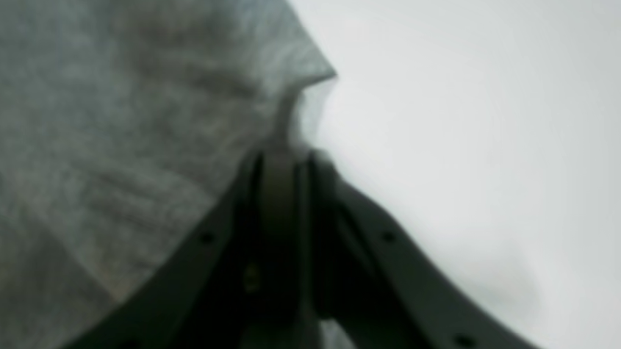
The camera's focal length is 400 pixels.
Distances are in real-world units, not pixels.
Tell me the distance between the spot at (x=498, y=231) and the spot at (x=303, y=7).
about 96 mm
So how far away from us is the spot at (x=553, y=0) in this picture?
about 141 mm
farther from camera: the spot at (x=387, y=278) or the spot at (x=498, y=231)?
the spot at (x=498, y=231)
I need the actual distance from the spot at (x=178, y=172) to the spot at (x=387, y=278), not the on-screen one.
about 77 mm
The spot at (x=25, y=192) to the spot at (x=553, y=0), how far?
about 183 mm
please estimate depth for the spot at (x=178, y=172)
about 122 mm
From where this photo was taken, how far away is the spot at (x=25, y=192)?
about 121 mm
